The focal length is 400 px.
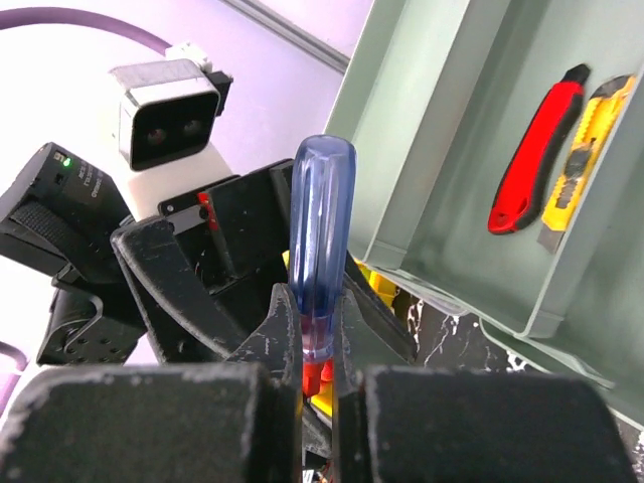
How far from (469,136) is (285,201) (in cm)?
28.3

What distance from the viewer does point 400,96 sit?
431 mm

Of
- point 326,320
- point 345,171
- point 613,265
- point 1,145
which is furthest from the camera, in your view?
point 1,145

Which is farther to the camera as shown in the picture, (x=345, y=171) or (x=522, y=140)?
(x=522, y=140)

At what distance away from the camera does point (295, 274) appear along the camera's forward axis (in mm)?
129

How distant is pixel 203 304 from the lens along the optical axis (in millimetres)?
165

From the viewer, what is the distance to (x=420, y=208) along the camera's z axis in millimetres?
362

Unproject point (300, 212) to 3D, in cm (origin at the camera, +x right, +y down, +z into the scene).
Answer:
(-0.8, -1.0, 11.9)

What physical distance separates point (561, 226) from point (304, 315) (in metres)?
0.269

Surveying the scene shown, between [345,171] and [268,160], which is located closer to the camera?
[345,171]

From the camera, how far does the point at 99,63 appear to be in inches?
27.14

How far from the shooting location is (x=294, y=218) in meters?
0.122

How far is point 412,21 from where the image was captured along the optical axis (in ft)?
1.466

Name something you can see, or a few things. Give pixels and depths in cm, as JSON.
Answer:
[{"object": "yellow knife", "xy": [582, 136], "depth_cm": 31.7}, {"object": "screwdriver", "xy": [322, 231], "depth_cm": 11.9}, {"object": "red knife", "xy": [533, 151], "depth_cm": 33.8}]

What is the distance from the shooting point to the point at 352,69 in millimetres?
463

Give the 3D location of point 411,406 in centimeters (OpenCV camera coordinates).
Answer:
(0.7, 1.4, 3.4)

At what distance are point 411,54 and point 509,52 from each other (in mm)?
101

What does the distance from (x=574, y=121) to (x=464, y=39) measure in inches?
4.56
